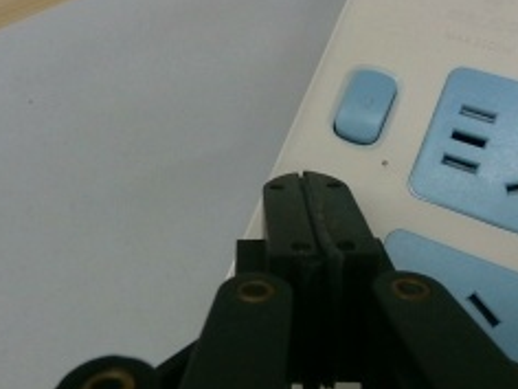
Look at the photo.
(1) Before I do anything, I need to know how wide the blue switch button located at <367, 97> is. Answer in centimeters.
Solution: 1.1 centimeters
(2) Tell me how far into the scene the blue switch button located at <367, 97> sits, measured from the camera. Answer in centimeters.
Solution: 11.5 centimeters
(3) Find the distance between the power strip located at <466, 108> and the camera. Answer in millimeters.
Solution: 110 millimeters
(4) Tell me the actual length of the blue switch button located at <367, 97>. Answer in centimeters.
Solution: 1.9 centimeters
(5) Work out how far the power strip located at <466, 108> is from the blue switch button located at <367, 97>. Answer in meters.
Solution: 0.023 meters
